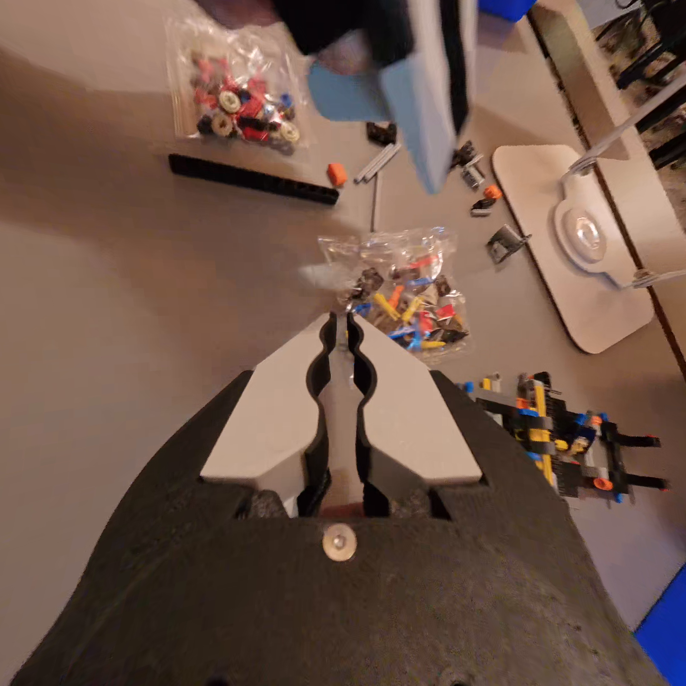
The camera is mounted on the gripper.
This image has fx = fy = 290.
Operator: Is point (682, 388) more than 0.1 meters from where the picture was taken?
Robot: yes
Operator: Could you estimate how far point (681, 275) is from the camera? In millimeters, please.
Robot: I'd estimate 261 millimeters.
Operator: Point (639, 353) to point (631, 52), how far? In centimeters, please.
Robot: Around 458.2 centimeters, point to point.
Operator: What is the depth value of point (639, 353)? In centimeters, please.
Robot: Somewhere near 30.8 centimeters.
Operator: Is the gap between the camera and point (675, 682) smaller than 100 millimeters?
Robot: no
